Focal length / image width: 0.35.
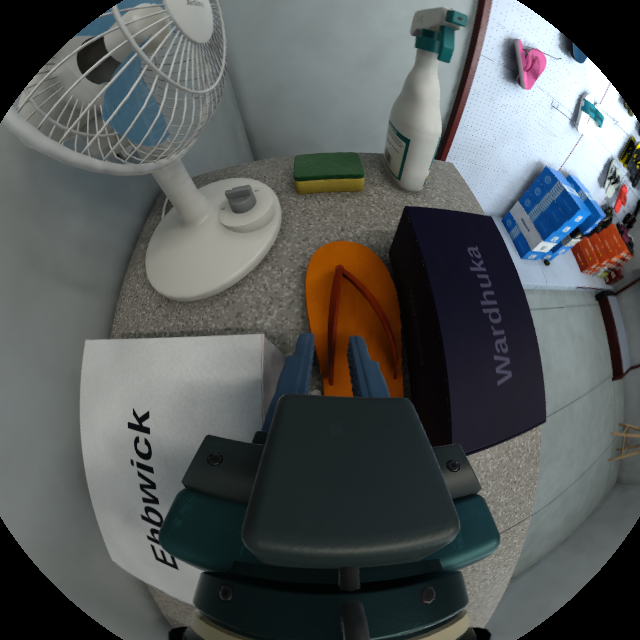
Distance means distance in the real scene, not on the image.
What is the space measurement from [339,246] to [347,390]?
0.482ft

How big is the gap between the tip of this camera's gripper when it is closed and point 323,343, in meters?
0.03

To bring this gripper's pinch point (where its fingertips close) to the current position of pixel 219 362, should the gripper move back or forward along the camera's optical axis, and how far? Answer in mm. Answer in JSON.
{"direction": "back", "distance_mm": 36}

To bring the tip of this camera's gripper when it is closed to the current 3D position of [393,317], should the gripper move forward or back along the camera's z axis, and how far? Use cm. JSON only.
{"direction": "forward", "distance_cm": 3.8}

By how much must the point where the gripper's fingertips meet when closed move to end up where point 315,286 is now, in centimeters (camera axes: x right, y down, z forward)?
(-1.3, -5.1, 5.2)

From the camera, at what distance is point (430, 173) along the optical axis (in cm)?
29.5

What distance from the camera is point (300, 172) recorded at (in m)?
0.25

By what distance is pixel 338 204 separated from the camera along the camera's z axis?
272 mm

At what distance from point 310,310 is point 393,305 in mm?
80

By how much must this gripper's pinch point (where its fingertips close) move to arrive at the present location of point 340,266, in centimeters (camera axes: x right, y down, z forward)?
(1.0, -6.7, 3.4)

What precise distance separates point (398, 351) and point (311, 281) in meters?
0.11

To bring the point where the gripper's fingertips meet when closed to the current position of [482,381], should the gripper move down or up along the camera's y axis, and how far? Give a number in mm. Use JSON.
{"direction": "down", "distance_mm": 24}

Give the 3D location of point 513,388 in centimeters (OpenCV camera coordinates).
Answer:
(14.2, 5.0, 11.8)

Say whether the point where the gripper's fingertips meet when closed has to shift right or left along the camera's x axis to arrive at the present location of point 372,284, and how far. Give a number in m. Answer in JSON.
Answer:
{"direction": "right", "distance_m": 0.044}

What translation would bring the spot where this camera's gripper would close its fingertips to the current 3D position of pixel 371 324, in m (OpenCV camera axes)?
(0.039, -0.014, 0.037)

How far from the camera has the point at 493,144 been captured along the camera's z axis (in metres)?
0.66

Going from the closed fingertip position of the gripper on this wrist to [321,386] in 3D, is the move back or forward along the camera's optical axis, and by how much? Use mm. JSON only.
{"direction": "forward", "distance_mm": 34}

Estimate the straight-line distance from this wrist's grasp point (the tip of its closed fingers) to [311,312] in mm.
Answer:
53

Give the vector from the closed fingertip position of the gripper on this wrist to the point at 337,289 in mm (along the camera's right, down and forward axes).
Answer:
(6, -43, 16)

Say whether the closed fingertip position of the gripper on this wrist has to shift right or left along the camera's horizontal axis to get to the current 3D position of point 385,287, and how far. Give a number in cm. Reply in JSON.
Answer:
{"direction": "right", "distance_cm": 5.7}
